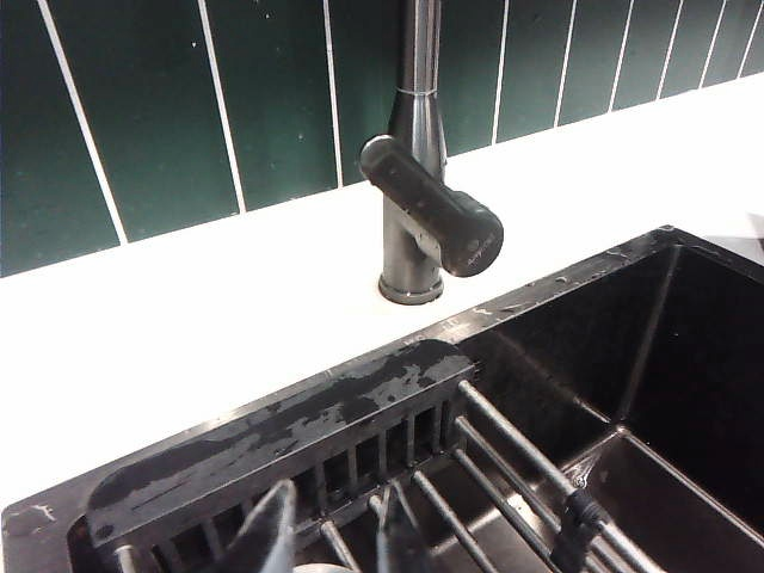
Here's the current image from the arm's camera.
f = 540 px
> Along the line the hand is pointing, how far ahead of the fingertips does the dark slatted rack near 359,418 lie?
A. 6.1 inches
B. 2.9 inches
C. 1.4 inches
A
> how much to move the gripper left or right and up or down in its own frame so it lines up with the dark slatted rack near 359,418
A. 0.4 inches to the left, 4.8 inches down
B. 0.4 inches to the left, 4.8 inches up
A
